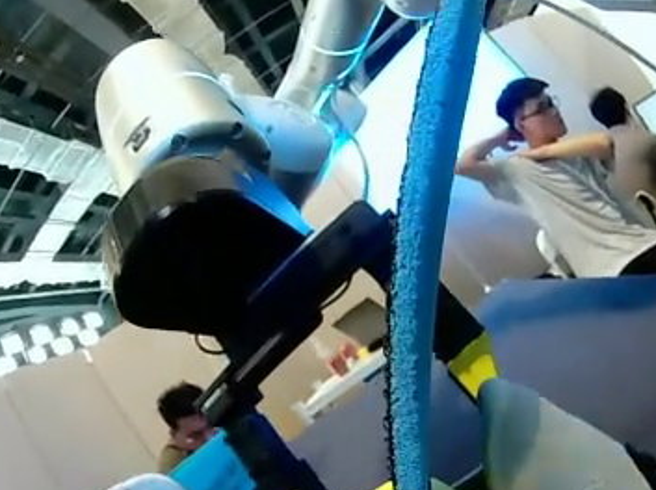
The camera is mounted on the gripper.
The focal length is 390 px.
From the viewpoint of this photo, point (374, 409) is 67.4 cm away.
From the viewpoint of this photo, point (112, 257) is 12.3 cm away.
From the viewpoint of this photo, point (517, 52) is 202.3 cm away.
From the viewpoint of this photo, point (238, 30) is 503.6 cm away.
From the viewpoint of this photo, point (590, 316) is 37.1 cm away.
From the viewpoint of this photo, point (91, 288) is 651.6 cm away.
